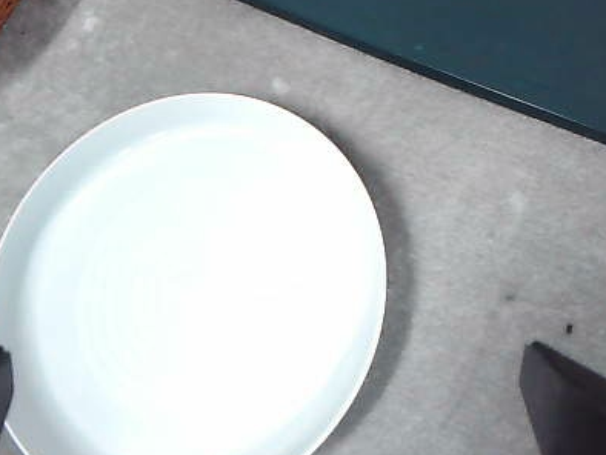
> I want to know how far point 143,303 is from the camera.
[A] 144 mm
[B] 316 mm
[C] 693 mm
[B]
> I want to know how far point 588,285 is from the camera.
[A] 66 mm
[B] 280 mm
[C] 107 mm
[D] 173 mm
[B]
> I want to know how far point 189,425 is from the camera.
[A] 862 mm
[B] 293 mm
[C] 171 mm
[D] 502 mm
[B]
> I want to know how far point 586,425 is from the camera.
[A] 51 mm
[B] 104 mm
[B]
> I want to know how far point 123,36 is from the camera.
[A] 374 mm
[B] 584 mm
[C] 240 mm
[A]
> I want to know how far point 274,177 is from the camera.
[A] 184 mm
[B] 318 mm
[B]
